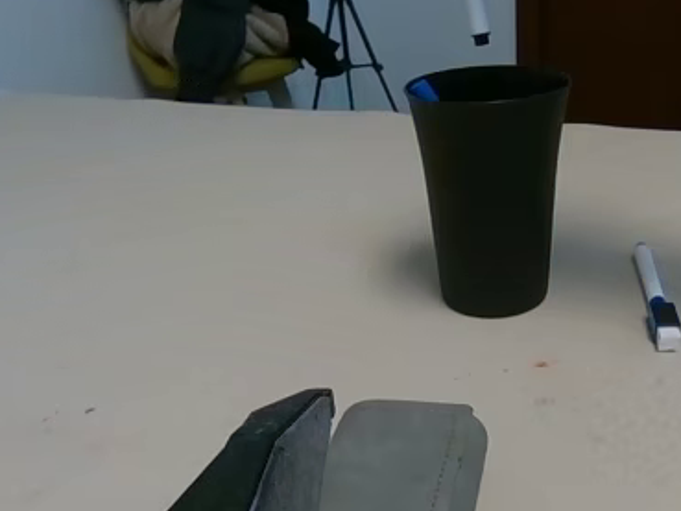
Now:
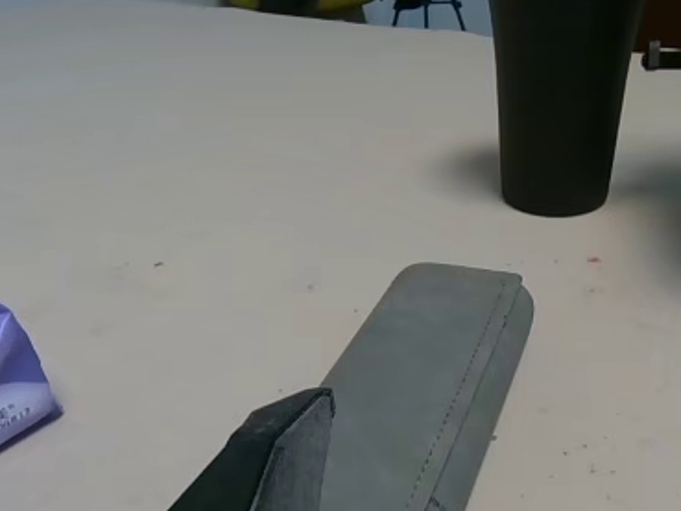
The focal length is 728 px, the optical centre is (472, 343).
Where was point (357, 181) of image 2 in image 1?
[293, 293]
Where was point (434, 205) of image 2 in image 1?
[374, 315]
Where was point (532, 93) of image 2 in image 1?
[464, 203]
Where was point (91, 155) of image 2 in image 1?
[9, 284]
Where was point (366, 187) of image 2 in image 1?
[303, 299]
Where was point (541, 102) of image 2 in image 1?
[474, 212]
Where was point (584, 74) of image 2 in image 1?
[513, 183]
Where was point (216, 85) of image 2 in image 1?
[139, 190]
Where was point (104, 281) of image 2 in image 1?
[30, 437]
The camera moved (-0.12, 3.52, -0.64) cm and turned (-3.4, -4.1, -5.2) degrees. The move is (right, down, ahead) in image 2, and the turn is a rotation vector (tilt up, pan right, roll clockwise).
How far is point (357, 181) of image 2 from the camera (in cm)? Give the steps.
In image 1: (293, 293)
Lens distortion: small
Corrected for the turn = (293, 293) rotated by (3.4, 4.1, 5.2) degrees = (354, 237)
Shift in y = 237 − 181 = 56 px
Pixels from centre = 237 − 343 = -106 px
Depth = (focal length × move down − pixels from centre × move ahead) ÷ shift = (728 × 3.52 − (-106) × (-0.64)) ÷ 56 = (2562.56 − 67.84) ÷ 56 = 2494.72 ÷ 56 = 44.5 cm
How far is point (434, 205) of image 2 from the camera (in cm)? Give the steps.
In image 1: (374, 315)
Lens distortion: small
Corrected for the turn = (374, 315) rotated by (3.4, 4.1, 5.2) degrees = (431, 266)
Shift in y = 266 − 205 = 61 px
Pixels from centre = 266 − 343 = -77 px
Depth = (focal length × move down − pixels from centre × move ahead) ÷ shift = (728 × 3.52 − (-77) × (-0.64)) ÷ 61 = (2562.56 − 49.28) ÷ 61 = 2513.28 ÷ 61 = 41.2 cm
